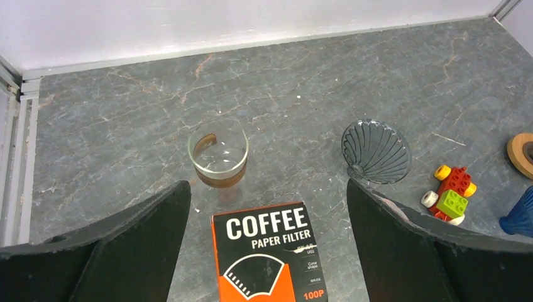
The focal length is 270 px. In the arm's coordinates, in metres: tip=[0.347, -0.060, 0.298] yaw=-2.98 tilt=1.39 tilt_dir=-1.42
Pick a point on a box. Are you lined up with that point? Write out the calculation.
Box: pixel (269, 267)
Spot straight below the gripper: (253, 253)
Gap right in the image ~ 0.020 m
Gap up in the image ~ -0.018 m
Image right, in the arm's axes = (cos(yaw), sin(yaw)) = (cos(-2.98), sin(-2.98)) = (-0.987, -0.161)
Image up, in the arm's axes = (-sin(yaw), cos(yaw)) = (0.161, -0.987)
Move = gap right * image right + gap up * image up = 0.020 * (-0.987, -0.161) + (-0.018) * (0.161, -0.987) = (-0.023, 0.015) m
Goal = tip + move = (0.347, -0.060) + (-0.023, 0.015) = (0.324, -0.045) m
Distance to move = sqrt((-0.023)**2 + 0.015**2) = 0.027 m
Lined up (within 0.02 m)? 0.027 >= 0.02, so no
